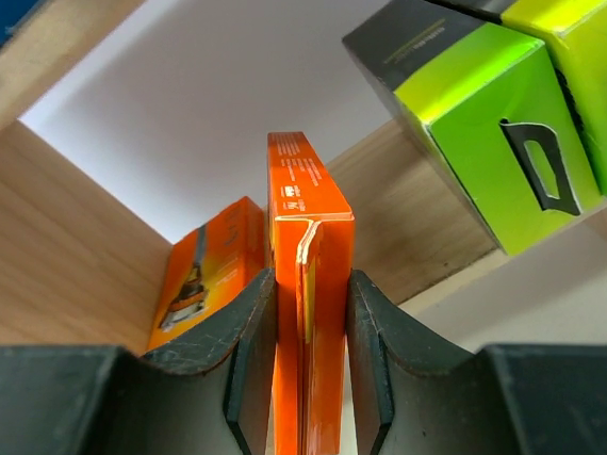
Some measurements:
Tell me how far into the scene pixel (484, 91) sits, measured from the camera.
16.6 centimeters
How much distance separates the camera from pixel (192, 335)?
8.8 centimeters
How far away does pixel (130, 265) sit from the point where this was shot?
37.3 centimeters
What's the depth of pixel (218, 60) in this frame?
40.8 centimeters
